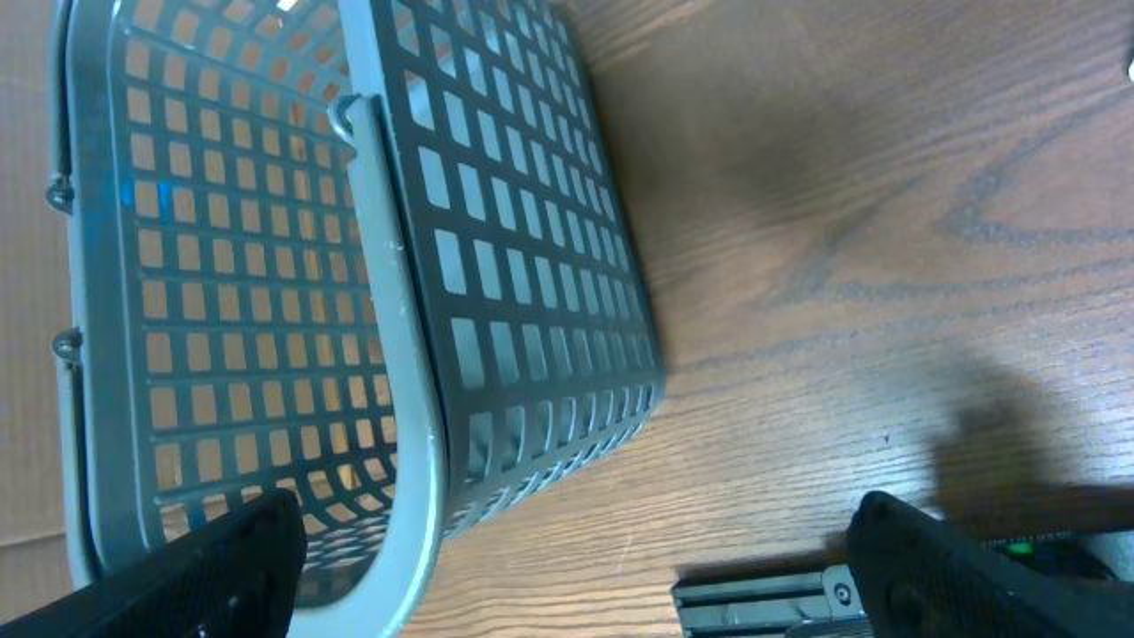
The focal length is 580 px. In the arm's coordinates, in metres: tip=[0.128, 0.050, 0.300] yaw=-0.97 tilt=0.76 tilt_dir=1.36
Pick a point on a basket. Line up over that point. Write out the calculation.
Basket: at (466, 298)
Where the gripper would land: (844, 406)
Gap right in the image: about -0.086 m
Gap up in the image: about 0.048 m
Image right, in the arm's axes = (cos(yaw), sin(yaw)) = (cos(-0.97), sin(-0.97)) = (0.565, -0.825)
Image up, in the arm's axes = (-sin(yaw), cos(yaw)) = (0.825, 0.565)
Move = gap right * image right + gap up * image up = -0.086 * (0.565, -0.825) + 0.048 * (0.825, 0.565) = (-0.009, 0.098) m
New position = tip + move = (0.128, 0.050) + (-0.009, 0.098) = (0.119, 0.148) m
Distance to move = sqrt((-0.009)^2 + 0.098^2) = 0.098 m
Lined up before the move (within 0.02 m)? 0.098 >= 0.02, so no
